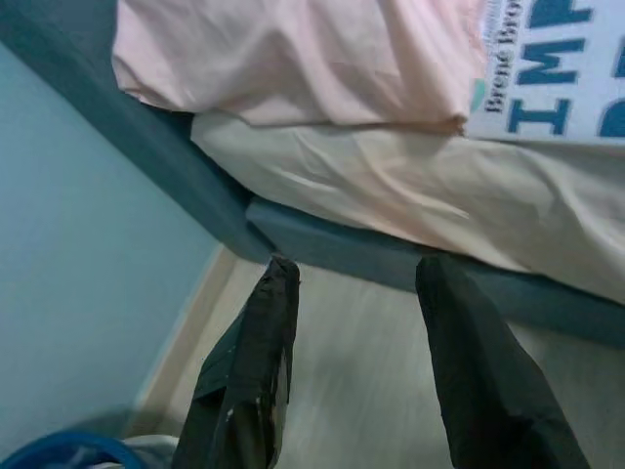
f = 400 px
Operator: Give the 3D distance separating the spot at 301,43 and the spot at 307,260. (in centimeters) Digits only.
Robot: 49.5
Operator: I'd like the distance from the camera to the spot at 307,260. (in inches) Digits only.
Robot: 30.0
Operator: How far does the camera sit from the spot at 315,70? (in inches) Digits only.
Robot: 12.7
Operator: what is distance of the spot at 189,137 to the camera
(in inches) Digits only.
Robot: 19.6
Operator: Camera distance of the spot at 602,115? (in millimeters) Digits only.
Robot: 276
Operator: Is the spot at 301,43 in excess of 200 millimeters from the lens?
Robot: yes
